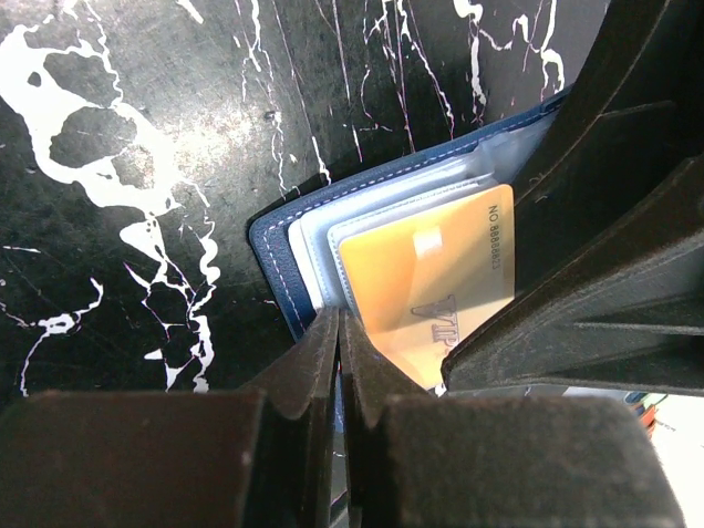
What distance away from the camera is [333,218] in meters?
0.127

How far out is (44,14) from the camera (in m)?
0.079

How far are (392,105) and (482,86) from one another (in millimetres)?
48

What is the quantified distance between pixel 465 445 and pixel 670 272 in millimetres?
107

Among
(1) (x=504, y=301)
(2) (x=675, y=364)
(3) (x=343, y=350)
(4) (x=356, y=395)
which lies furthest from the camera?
(1) (x=504, y=301)

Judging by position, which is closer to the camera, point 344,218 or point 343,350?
point 343,350

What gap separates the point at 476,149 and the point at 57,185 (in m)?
0.112

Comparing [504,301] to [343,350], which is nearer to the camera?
[343,350]

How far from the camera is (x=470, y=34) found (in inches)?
6.05

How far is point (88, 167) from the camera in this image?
0.300 ft

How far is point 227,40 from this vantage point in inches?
3.99

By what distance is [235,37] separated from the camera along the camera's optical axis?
10.2 cm

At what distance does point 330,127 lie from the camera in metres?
0.128

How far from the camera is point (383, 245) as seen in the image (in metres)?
0.130

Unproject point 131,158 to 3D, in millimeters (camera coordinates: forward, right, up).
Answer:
(96, -50, 24)

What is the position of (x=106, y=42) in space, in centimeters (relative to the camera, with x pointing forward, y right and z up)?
(8.6, -5.0, 4.5)

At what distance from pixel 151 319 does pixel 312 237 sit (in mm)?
49

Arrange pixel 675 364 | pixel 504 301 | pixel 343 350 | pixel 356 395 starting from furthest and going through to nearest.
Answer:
pixel 504 301, pixel 675 364, pixel 343 350, pixel 356 395

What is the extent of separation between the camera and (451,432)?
0.105 ft

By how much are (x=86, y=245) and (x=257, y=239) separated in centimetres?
4.2

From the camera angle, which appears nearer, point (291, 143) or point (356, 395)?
point (356, 395)

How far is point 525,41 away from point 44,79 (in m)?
0.168

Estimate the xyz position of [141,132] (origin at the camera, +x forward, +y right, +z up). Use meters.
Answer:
(0.096, -0.047, 0.030)
